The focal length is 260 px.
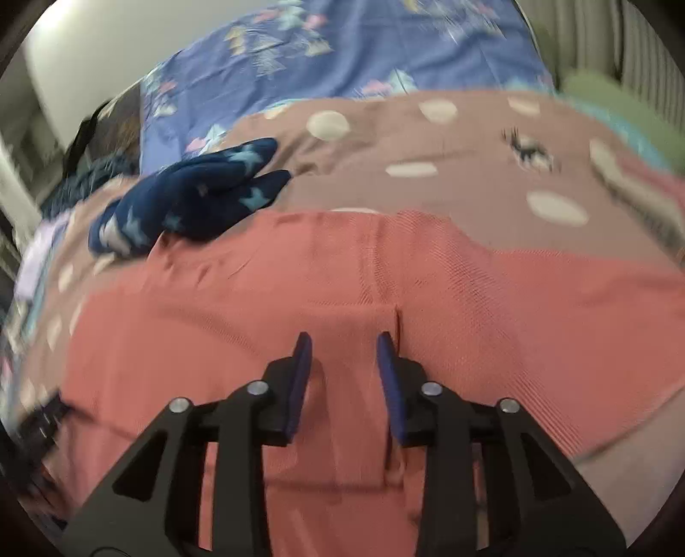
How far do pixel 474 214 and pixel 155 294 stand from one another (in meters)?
0.285

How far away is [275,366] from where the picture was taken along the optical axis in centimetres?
9.3

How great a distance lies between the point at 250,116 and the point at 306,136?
0.220m

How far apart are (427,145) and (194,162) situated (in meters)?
0.319

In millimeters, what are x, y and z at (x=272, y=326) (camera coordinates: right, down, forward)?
(-42, 32, 147)

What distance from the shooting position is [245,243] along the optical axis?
0.686 feet

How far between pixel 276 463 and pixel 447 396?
9.2 centimetres

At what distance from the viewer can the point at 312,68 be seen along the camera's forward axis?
2.032 ft

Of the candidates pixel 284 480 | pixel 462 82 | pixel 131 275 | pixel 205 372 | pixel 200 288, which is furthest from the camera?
pixel 462 82

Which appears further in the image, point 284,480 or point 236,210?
point 236,210

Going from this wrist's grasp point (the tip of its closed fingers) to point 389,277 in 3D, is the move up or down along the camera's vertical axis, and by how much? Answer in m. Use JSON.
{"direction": "up", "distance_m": 0.033}

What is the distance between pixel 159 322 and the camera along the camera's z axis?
0.589 feet

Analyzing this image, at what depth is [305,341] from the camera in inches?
4.37

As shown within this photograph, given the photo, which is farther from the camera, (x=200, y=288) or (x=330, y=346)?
(x=200, y=288)

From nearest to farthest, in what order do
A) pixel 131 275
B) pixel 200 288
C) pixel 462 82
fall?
pixel 200 288 < pixel 131 275 < pixel 462 82

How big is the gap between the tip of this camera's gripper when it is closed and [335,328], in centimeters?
0.9

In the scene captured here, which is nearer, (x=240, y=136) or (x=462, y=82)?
(x=240, y=136)

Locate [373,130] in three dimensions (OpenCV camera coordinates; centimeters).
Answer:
(4.9, -23.7, 39.5)

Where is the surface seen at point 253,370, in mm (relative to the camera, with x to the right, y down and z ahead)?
(-50, 55, 133)

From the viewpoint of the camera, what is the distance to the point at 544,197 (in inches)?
7.47

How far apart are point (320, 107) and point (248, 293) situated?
0.405m

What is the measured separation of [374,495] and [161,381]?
0.526ft

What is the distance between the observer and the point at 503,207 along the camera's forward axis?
0.183 meters

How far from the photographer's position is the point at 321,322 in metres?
0.134

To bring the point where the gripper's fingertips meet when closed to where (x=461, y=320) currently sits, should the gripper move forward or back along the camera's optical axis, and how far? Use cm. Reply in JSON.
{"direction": "back", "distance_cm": 2.4}

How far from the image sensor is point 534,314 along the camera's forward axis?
0.360ft

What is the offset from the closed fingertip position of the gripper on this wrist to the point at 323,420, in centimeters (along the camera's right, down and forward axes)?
(-1.1, 3.3, -2.0)
